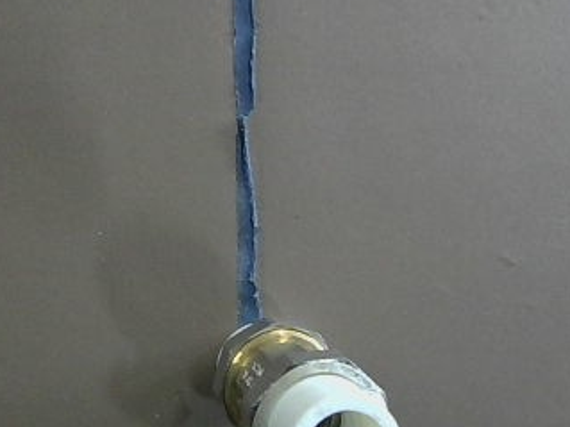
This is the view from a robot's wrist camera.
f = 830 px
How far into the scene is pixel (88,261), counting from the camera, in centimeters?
roughly 29.4 centimeters

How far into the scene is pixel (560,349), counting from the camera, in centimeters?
roughly 34.7 centimeters

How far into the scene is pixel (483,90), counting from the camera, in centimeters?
roughly 33.0 centimeters

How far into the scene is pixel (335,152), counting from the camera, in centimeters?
roughly 31.6 centimeters

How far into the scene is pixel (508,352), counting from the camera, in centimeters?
roughly 34.0 centimeters

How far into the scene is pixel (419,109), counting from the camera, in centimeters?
roughly 32.4 centimeters

